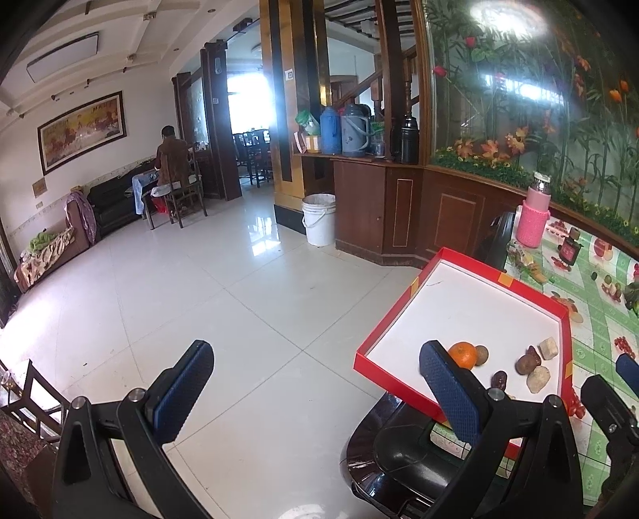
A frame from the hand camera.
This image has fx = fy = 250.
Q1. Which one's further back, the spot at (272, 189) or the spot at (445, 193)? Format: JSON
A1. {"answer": "spot at (272, 189)"}

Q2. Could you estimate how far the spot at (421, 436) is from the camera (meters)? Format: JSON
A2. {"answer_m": 0.17}

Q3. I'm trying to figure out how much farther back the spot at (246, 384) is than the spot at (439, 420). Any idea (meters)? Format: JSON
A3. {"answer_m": 0.82}

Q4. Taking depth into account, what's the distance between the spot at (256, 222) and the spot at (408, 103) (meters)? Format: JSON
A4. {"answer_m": 1.89}

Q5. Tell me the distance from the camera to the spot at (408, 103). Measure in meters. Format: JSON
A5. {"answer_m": 1.31}

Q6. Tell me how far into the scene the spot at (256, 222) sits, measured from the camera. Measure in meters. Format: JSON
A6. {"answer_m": 2.56}

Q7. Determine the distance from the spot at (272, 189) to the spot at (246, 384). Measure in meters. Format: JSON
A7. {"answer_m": 3.15}

